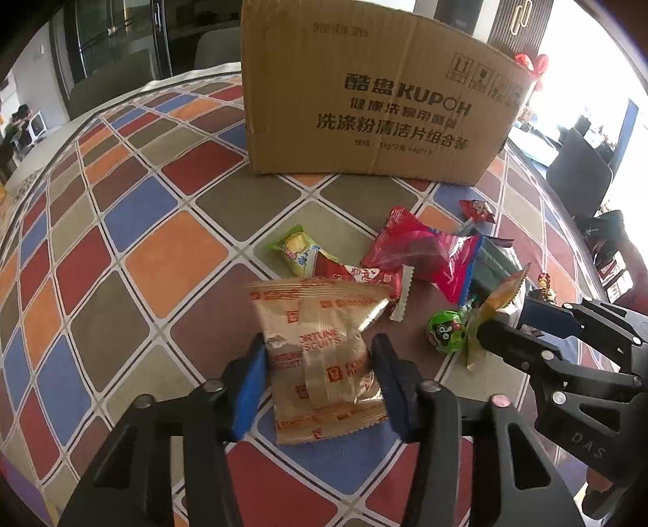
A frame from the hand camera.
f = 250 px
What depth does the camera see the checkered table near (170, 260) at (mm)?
Roughly 153 mm.
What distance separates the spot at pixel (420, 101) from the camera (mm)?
Roughly 137 mm.
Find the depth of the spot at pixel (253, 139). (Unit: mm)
Roughly 160 mm.
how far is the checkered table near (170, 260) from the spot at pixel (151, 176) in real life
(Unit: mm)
Roughly 119 mm.
